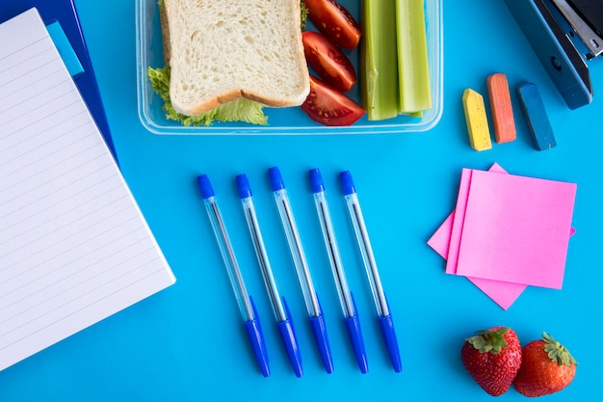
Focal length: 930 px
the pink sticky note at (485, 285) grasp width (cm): 8
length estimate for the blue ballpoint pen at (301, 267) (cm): 15
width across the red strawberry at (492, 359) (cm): 4
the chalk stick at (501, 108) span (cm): 5
